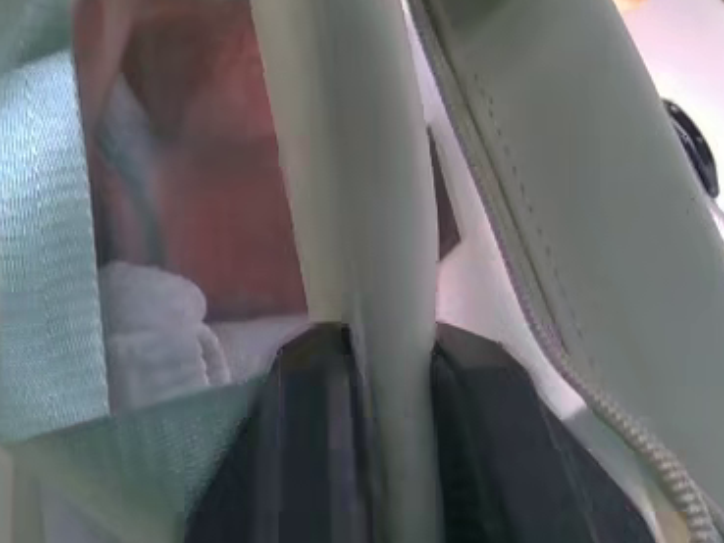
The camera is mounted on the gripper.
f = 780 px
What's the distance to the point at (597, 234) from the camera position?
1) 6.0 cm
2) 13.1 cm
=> 2
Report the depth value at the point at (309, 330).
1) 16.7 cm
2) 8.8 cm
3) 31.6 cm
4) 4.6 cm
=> 2
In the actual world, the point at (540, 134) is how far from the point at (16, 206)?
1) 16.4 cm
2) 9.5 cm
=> 2
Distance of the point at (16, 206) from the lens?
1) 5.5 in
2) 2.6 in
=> 1
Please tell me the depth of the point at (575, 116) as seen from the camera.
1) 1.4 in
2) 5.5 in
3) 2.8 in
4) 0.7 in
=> 2
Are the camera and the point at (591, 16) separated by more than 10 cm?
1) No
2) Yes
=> 2
